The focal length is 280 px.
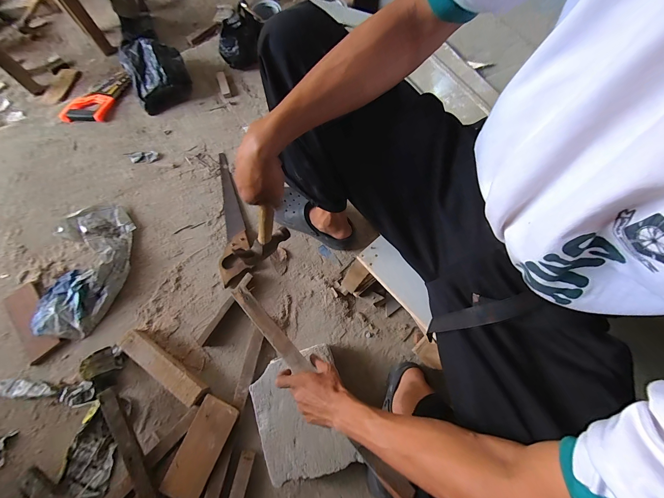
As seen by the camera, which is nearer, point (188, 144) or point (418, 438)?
point (418, 438)

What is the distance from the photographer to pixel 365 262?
557 millimetres

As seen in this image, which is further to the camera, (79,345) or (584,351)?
(79,345)

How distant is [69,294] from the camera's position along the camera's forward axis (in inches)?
27.65

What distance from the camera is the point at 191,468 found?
1.979 feet

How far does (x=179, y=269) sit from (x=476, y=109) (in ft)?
2.981

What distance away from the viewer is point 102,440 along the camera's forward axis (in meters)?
0.642

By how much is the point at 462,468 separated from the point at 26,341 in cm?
98.0

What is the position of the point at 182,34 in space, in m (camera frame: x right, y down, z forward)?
(-0.597, -0.859, 1.121)

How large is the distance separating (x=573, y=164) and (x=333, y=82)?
24.9cm

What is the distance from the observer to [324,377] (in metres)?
0.478

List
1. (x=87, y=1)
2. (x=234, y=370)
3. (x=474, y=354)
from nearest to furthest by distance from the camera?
(x=474, y=354)
(x=234, y=370)
(x=87, y=1)

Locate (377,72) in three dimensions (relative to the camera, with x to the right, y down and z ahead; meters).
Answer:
(0.055, -0.213, 0.339)

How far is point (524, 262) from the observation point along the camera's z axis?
0.887ft

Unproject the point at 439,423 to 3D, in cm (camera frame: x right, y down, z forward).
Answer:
(12.8, 20.8, 33.4)

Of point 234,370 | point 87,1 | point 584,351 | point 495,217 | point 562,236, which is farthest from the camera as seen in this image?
point 87,1

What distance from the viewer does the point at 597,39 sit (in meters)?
0.188

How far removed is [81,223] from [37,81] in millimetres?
667

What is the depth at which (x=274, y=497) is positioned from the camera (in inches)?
24.35

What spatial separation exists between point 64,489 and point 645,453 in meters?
0.964

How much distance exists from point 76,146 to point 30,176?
155mm

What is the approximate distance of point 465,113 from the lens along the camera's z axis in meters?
0.755
